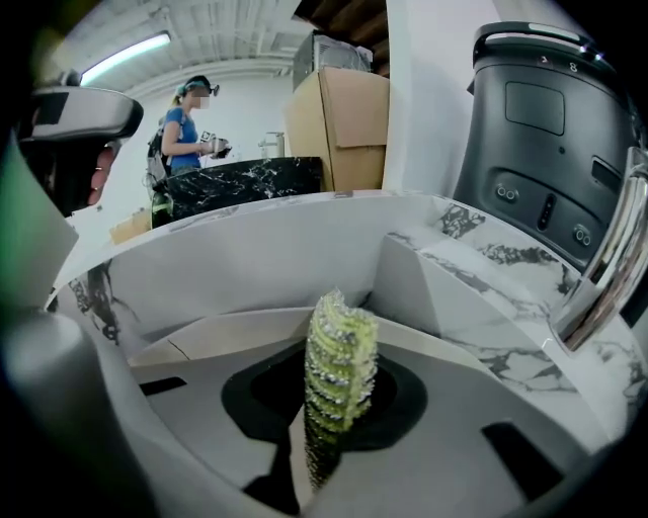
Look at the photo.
Work out how far the surface at column 390, row 229 is from the surface at column 399, row 246. I need it in centimetres. No need to be exact. Spell it out. -> two centimetres
distance camera the surface at column 325, row 266
I need it in centimetres. No need to be exact. Spell it out. -> fourteen centimetres
Tell me which of the surface at column 399, row 246 and the surface at column 373, row 184 sits nearer to the lens. -> the surface at column 399, row 246
